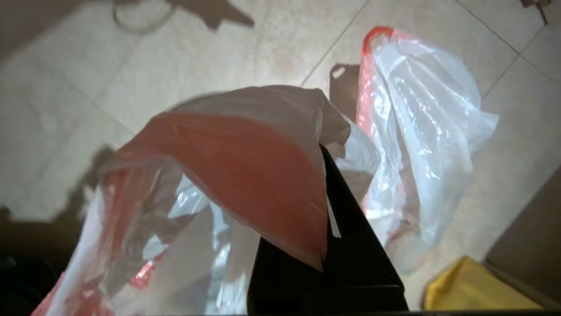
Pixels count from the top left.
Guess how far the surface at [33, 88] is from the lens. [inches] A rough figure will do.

23 in

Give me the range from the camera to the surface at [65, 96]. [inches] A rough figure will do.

23 in

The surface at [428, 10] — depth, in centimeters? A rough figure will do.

56 cm

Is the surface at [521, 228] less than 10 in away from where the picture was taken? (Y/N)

N

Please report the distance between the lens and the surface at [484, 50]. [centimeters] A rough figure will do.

55 cm

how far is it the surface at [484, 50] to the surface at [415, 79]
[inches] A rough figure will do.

15 in

